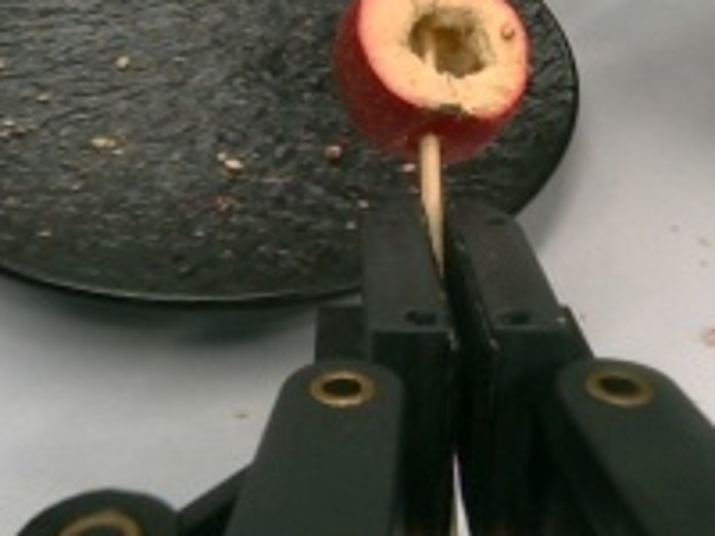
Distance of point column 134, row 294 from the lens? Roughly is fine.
16 centimetres

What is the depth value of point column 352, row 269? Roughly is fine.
17 centimetres

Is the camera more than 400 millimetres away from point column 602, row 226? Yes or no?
no

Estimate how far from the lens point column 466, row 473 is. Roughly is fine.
8 centimetres

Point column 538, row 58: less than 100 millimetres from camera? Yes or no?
no

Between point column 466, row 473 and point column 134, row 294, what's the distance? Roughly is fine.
10 centimetres

